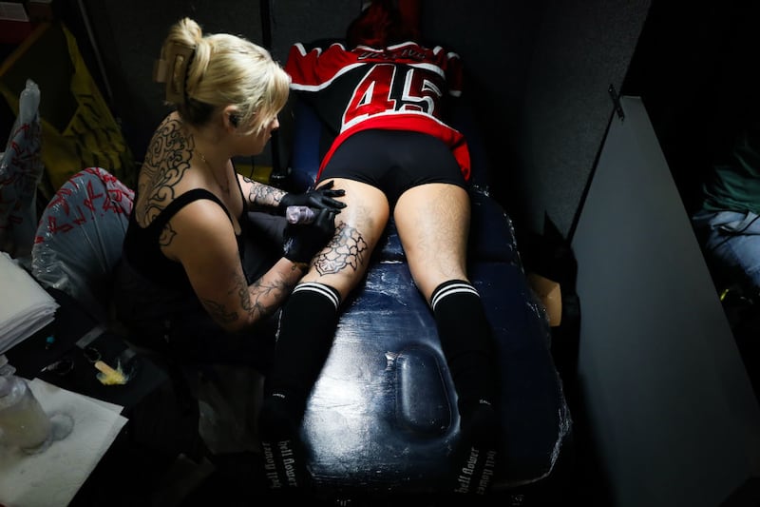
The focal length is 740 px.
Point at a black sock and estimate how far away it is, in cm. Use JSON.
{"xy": [470, 380], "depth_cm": 170.3}
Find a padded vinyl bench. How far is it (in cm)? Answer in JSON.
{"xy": [408, 372], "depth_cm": 178.3}
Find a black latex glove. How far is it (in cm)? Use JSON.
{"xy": [314, 199], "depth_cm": 200.4}
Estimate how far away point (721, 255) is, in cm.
197.5
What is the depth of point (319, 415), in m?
1.720
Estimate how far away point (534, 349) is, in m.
1.854
